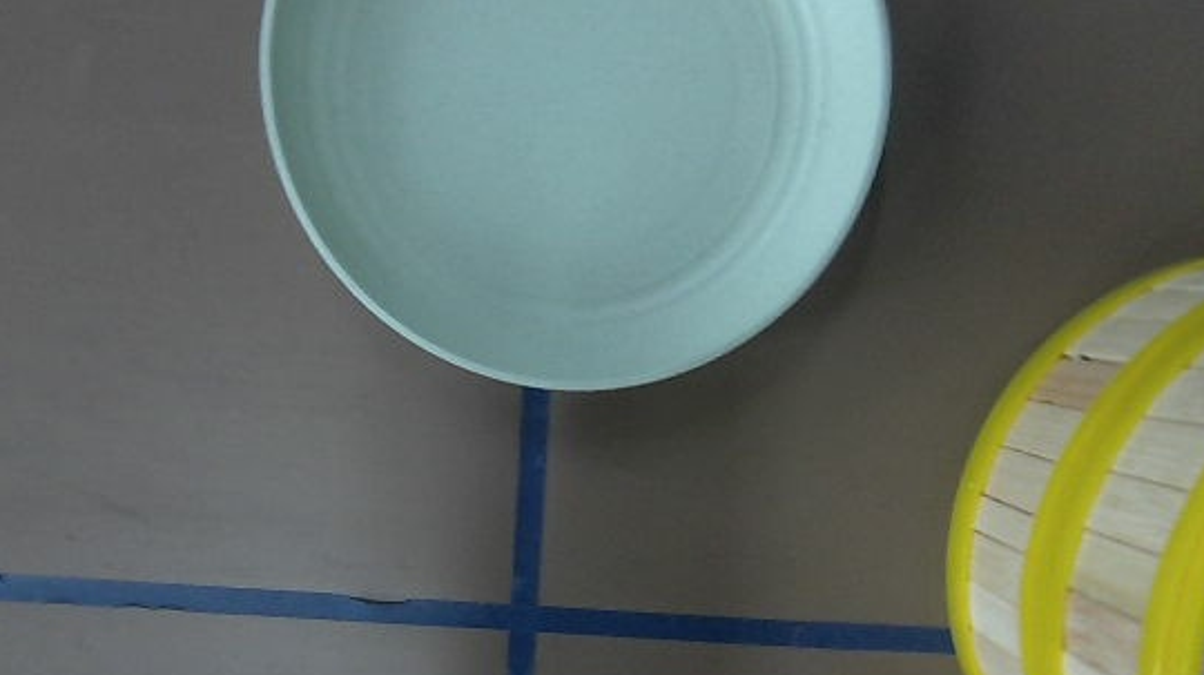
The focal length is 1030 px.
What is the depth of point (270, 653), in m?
0.370
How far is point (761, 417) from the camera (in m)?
0.364
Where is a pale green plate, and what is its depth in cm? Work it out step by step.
Location: (578, 121)
Edges: (270, 139), (881, 139)
Apparent size = 881 − 270 = 611 px
Physical size ≈ 19.2 cm
Depth = focal length × physical size ÷ apparent size = 1030 × 19.2 ÷ 611 = 32.4 cm
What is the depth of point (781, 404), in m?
0.364
